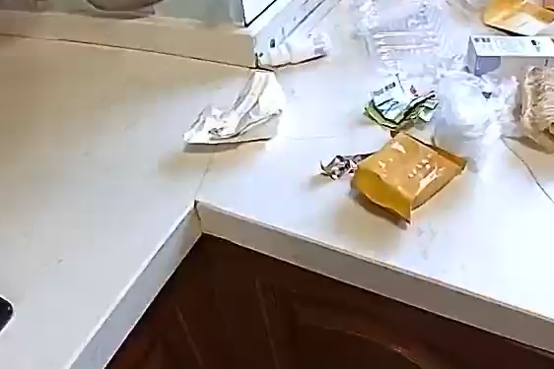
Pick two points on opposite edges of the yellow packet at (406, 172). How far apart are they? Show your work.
Physical size ≈ 5.5 cm
Edges: (383, 147), (430, 197)
Size in the image = √((430 − 383)² + (197 − 147)²) = 69 px
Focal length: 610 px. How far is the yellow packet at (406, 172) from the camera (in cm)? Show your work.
Distance from the camera = focal length × physical size / size in the image = 610 × 5.5 / 69 = 48.6 cm
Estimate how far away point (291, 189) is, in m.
0.496
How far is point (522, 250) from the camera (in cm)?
43.3
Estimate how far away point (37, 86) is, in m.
0.648
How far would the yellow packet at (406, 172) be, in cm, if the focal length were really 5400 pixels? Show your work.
Distance from the camera = focal length × physical size / size in the image = 5400 × 5.5 / 69 = 430.4 cm
